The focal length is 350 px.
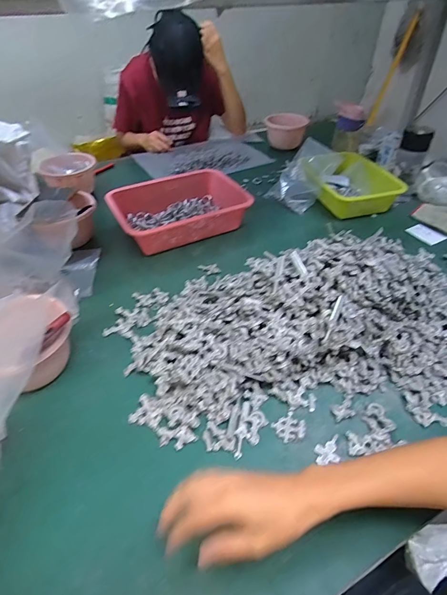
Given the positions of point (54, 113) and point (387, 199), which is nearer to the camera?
point (387, 199)

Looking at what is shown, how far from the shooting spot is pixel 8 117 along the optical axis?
69.55 inches

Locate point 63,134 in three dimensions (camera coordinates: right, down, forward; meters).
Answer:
(-0.860, -0.878, 1.864)

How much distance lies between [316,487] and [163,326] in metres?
0.337

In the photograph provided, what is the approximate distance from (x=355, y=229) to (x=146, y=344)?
2.000 ft

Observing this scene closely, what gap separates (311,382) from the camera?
1.681ft

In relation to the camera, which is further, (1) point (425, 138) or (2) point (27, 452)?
(1) point (425, 138)

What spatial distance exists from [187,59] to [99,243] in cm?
70.8

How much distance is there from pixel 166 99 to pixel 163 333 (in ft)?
3.486

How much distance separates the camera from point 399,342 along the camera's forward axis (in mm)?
510

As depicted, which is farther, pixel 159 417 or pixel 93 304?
pixel 93 304

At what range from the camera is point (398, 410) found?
476mm

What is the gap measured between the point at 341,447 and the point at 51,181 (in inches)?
36.12

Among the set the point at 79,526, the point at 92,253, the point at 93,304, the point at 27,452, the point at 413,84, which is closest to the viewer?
the point at 79,526

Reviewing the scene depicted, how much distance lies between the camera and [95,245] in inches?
32.26

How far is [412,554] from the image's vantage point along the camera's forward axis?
691 mm

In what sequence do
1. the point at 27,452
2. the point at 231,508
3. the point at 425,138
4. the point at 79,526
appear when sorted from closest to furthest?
the point at 231,508
the point at 79,526
the point at 27,452
the point at 425,138

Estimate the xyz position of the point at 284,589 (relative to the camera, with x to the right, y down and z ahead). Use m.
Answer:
(0.059, 0.285, 0.338)

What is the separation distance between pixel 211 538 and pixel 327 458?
0.631 feet

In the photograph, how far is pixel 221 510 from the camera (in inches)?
11.92

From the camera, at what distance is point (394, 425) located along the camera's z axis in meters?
0.453

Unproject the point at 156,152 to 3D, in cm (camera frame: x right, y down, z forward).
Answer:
(-24.0, -52.1, 124.4)

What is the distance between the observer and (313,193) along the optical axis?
3.059 ft
